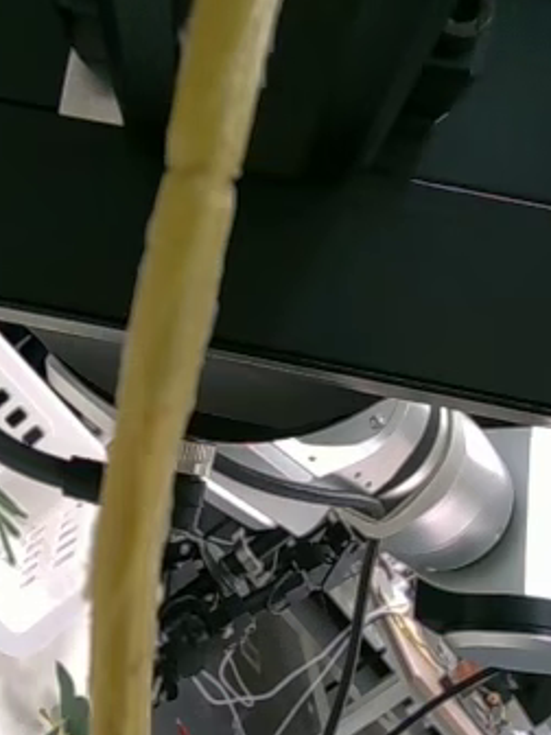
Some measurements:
How much distance lies between the surface at (38, 607) and the surface at (248, 703), point to point? Tell me briefly.
Answer: Around 112.6 inches.
Which is nearer in depth, the surface at (479, 458) or the surface at (460, 320)? Tell me briefly.
Answer: It's the surface at (460, 320).
Checking: how far is the surface at (38, 607) from my camera right now? Tell me briefly.
Answer: About 24.7 inches from the camera.
Give me the depth of the surface at (407, 532). Tell me briefly.
Answer: It's 14.5 inches away.
Estimate the real-world distance between the surface at (407, 532) and the surface at (479, 458). Tell me briefly.
Answer: Roughly 1.8 inches in a straight line.
Of the surface at (237, 331) and the surface at (248, 703), which is a longer way from the camera? Tell me briefly.
Answer: It's the surface at (248, 703).
What distance separates the surface at (272, 561) from the camera? Tell me briefly.
Answer: I'd estimate 43.0 inches.
